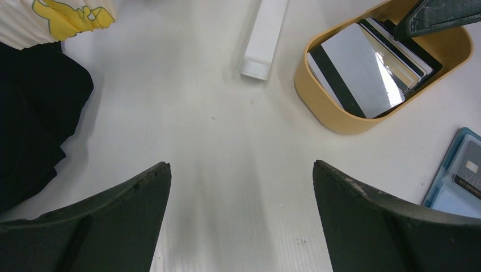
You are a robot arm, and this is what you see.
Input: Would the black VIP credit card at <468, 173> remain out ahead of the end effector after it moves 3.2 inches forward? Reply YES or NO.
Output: NO.
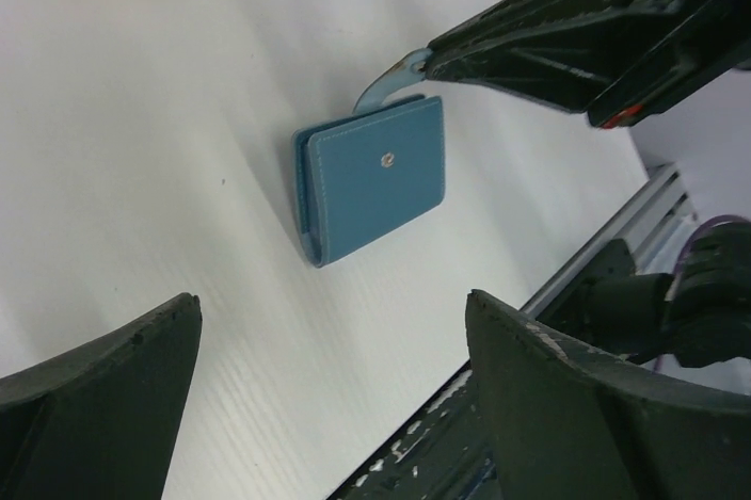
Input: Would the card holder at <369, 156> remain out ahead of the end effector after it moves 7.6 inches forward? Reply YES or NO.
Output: NO.
